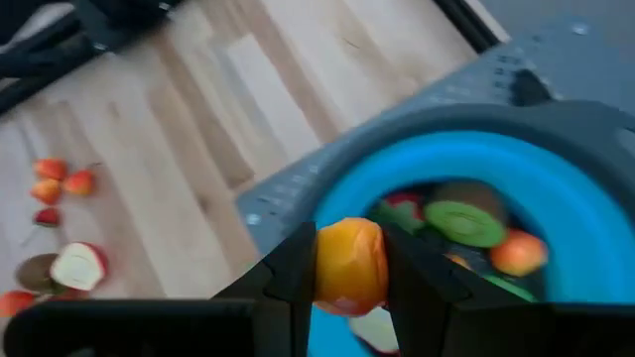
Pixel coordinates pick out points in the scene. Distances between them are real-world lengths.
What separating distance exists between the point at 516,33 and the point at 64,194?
24.98 inches

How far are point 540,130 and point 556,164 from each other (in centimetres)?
2.5

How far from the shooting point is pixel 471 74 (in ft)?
0.863

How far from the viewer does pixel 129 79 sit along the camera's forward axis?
0.463 metres

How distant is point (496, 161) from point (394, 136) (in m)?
0.069

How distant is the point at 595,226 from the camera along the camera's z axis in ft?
0.592

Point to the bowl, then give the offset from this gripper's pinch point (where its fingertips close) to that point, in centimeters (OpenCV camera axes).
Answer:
[556, 197], offset (13.2, -0.7, 8.3)

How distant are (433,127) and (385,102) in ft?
0.778

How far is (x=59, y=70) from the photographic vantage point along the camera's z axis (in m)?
0.468

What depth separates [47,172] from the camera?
1.395ft

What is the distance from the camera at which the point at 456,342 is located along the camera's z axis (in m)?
0.056

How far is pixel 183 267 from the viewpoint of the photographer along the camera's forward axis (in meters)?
0.402

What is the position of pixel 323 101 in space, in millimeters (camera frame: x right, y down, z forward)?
(7, -101, 421)

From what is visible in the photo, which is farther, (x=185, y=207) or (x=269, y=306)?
(x=185, y=207)

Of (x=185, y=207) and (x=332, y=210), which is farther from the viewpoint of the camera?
(x=185, y=207)

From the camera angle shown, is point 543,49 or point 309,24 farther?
point 309,24

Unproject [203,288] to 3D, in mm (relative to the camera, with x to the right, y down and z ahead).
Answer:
(-141, 134, 394)

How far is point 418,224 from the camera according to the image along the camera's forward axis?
8.39 inches

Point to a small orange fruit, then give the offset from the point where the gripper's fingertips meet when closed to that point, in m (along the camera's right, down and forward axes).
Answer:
(349, 260), offset (-0.002, 0.004, -0.020)
